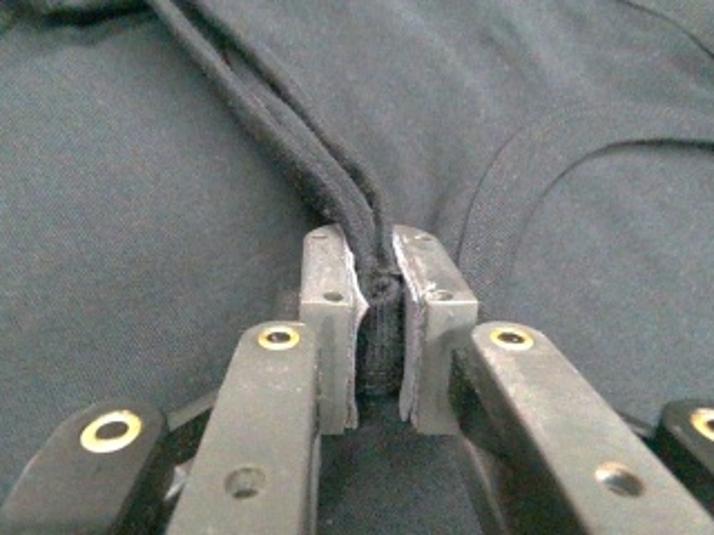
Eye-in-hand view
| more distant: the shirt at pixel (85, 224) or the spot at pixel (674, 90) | The spot at pixel (674, 90). |
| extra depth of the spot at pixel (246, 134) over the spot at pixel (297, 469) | 7 cm. |
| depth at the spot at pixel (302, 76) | 14 cm. |
